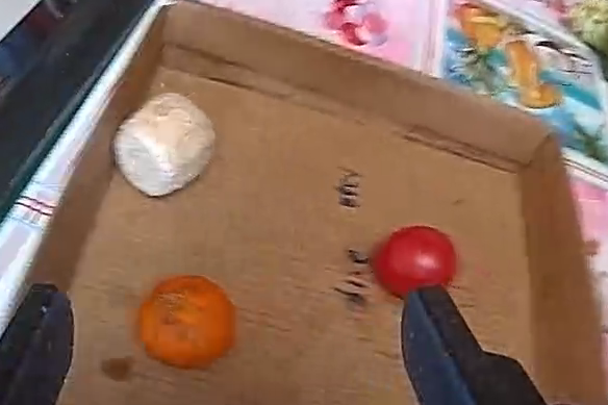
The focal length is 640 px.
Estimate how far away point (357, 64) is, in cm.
29.7
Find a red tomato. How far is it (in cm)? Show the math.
Position in the image: (418, 254)
Opposite edges: (373, 270), (453, 247)
Size in the image = √((453 - 373)² + (270 - 247)²) = 83 px
Actual size ≈ 3.3 cm
Distance = focal length · actual size / size in the image = 640 · 3.3 / 83 = 25.4 cm
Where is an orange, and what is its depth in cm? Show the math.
Position in the image: (186, 320)
Opposite edges: (137, 321), (234, 321)
Size in the image = 234 - 137 = 97 px
Actual size ≈ 3.2 cm
Distance = focal length · actual size / size in the image = 640 · 3.2 / 97 = 21.1 cm
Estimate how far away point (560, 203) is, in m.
0.28
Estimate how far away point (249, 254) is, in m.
0.25
